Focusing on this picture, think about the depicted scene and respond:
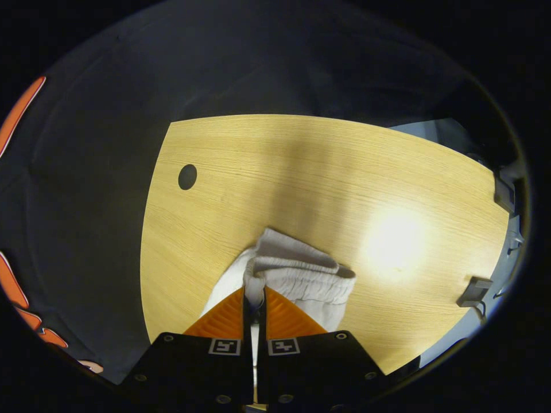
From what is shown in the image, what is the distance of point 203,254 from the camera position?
29.8 cm

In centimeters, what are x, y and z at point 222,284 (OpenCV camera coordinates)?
(-8.2, 14.2, 26.2)

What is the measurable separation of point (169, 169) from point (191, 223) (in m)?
0.158

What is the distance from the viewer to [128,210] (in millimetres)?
323

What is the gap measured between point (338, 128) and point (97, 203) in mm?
462

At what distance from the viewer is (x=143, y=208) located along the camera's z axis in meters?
0.369

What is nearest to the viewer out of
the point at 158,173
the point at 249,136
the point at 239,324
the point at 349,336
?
the point at 349,336

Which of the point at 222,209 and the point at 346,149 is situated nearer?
the point at 346,149

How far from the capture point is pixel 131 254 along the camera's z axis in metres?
0.347

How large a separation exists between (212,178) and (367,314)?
35.2 centimetres

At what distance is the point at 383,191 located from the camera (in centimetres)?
20.8

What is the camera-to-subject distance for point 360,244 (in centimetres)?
21.4

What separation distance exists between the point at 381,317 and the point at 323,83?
0.765m

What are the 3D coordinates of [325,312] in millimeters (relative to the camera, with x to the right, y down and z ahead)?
(72, 156, 200)

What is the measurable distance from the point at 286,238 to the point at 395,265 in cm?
15.7

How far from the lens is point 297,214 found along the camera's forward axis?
0.812 feet

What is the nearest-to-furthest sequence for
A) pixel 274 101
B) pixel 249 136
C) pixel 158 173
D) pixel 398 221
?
pixel 398 221
pixel 249 136
pixel 158 173
pixel 274 101

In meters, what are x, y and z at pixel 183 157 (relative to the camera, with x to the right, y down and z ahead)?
(-0.189, -0.119, 0.337)

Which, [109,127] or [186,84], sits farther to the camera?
[186,84]

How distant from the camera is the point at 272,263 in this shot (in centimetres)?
21.4

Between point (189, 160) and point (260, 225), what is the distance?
211 mm

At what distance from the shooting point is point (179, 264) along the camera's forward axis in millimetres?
319

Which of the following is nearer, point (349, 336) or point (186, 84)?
point (349, 336)
